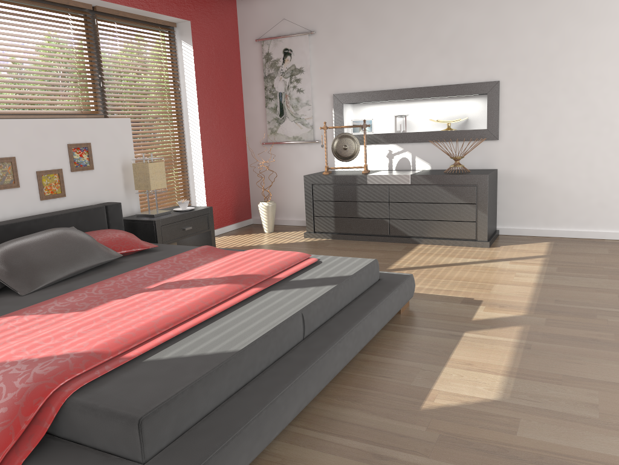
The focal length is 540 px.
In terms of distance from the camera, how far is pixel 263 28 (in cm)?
564

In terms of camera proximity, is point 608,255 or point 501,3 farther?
point 501,3

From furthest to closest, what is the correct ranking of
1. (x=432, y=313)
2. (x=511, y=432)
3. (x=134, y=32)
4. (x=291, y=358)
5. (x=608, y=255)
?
1. (x=134, y=32)
2. (x=608, y=255)
3. (x=432, y=313)
4. (x=291, y=358)
5. (x=511, y=432)

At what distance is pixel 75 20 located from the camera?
417 centimetres

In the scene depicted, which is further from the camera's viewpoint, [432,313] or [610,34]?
[610,34]

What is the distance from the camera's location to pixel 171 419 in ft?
5.03

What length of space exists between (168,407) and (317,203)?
3715 mm

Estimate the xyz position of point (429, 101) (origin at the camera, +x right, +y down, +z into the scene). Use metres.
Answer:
(1.18, -1.28, 5.25)

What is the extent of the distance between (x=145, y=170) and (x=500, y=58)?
315 cm

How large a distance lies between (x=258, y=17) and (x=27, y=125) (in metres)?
2.92

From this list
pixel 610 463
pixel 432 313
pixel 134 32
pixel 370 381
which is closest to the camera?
pixel 610 463

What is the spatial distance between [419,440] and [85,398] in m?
1.07

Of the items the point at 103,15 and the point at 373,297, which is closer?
the point at 373,297

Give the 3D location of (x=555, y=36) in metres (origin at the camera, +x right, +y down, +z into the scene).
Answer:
(2.03, -1.62, 4.44)

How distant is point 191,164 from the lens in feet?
17.8

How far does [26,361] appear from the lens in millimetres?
1721

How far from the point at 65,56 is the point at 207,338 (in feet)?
10.3

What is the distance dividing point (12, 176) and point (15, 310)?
4.66 feet

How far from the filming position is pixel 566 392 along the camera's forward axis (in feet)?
6.79

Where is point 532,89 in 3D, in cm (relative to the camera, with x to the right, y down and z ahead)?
(191, -122, 459)

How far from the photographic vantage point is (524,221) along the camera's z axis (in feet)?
15.8

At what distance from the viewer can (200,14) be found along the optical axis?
5230mm

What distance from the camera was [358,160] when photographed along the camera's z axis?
5445mm
